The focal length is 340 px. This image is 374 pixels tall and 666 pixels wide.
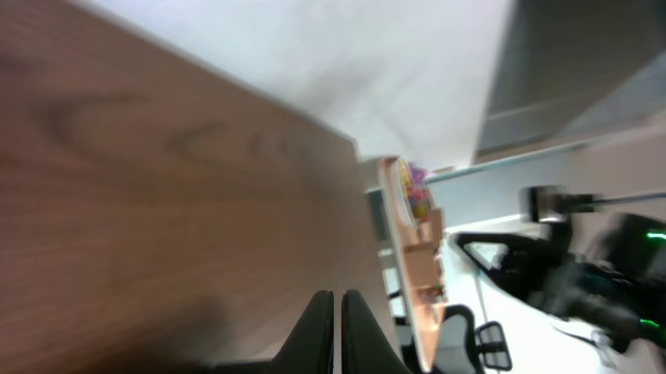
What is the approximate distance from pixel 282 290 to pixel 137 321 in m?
0.214

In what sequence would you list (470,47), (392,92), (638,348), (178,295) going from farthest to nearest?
(392,92) → (470,47) → (638,348) → (178,295)

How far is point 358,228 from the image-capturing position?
0.827 meters

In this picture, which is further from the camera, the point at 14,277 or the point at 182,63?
the point at 182,63

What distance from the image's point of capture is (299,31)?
406 millimetres

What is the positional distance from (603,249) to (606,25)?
591 mm

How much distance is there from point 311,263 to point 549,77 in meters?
0.851

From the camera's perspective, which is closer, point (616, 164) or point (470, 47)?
point (470, 47)

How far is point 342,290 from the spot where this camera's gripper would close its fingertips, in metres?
0.571

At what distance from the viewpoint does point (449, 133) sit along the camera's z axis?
1.176m

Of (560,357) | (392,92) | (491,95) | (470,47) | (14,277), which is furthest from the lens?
(560,357)

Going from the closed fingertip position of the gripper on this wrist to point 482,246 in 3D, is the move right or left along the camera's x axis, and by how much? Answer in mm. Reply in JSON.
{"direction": "right", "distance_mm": 160}

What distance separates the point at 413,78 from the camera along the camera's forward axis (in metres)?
0.650

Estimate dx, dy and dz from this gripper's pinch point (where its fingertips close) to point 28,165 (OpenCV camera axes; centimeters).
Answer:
(-18.7, -4.7, 10.9)

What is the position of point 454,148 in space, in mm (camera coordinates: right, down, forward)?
(521, -174, 1485)

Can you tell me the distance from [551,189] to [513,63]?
49.9 cm

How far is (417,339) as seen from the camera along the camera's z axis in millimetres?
1243

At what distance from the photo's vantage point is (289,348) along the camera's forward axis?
0.062m

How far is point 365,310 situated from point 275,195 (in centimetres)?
41.2

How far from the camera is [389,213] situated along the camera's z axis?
1220 millimetres

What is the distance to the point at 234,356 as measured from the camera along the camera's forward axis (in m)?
0.335

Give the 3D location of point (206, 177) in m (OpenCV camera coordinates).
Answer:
(-0.135, -0.011, 0.354)

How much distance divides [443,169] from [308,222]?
1.652 m

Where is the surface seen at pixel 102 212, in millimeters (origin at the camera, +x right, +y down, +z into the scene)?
(-168, 18, 241)

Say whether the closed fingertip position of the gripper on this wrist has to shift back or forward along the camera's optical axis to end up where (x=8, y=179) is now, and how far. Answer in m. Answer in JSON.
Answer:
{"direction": "forward", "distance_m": 0.099}

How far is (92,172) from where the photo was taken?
0.240m

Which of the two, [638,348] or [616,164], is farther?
[616,164]
